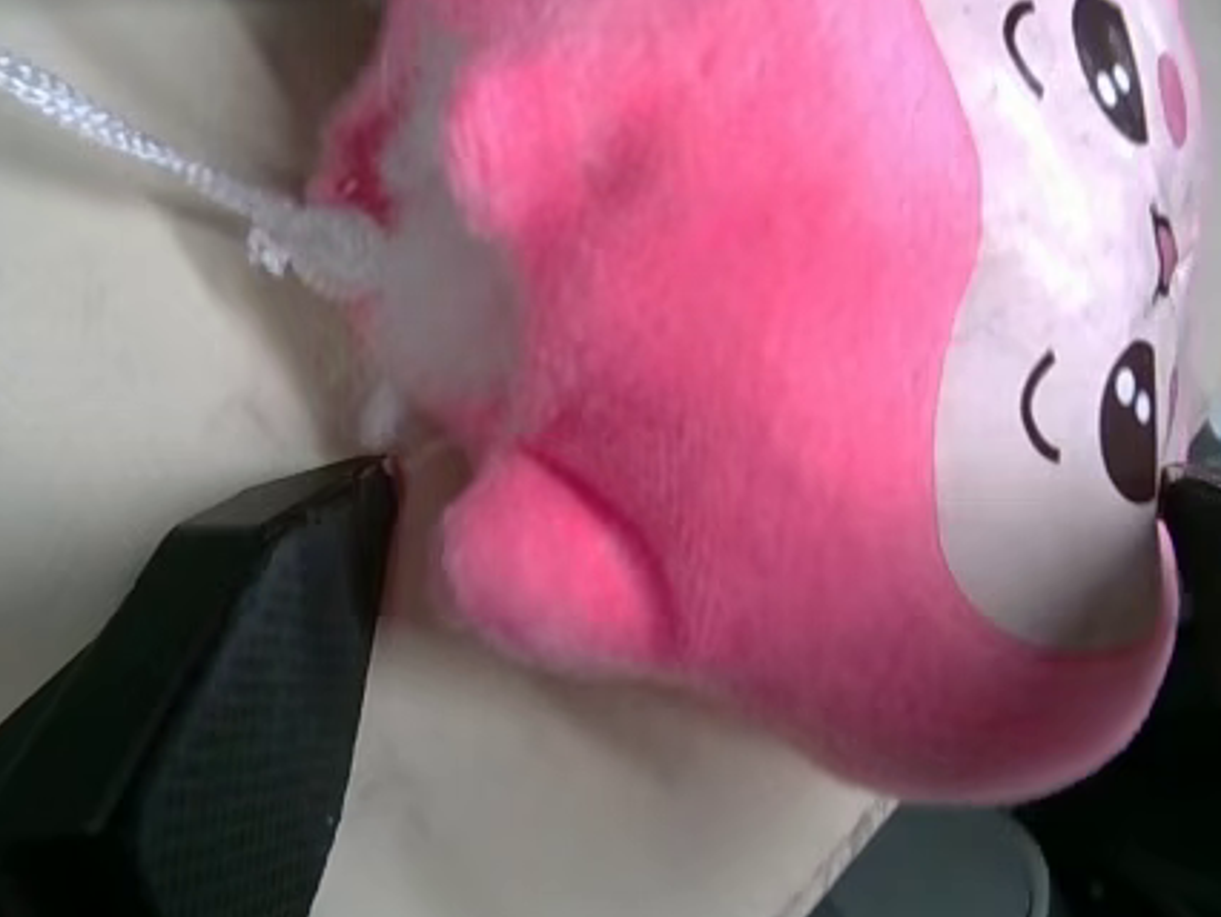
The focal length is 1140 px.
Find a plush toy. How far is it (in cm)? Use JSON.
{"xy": [766, 144], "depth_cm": 8.1}
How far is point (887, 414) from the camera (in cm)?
8.1
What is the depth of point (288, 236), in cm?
9.8
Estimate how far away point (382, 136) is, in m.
0.091
